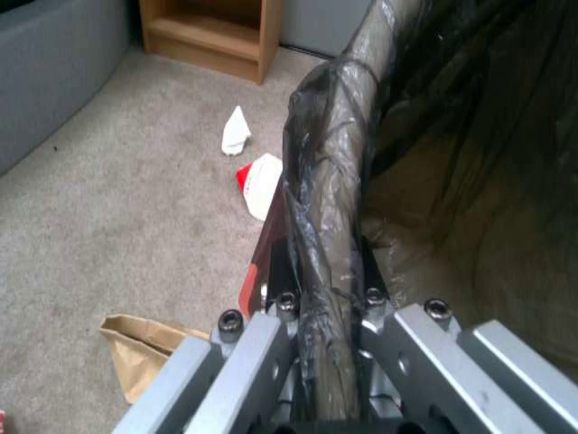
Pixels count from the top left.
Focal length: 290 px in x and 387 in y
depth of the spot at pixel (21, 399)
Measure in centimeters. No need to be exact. 34 centimeters.
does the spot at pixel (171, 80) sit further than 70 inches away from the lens No.
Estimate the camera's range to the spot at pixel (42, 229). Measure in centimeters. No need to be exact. 47 centimeters.
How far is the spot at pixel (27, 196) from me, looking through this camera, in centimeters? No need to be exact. 50 centimeters.
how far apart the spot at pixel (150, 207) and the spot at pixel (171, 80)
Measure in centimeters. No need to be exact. 39 centimeters.
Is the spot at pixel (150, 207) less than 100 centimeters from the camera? Yes.
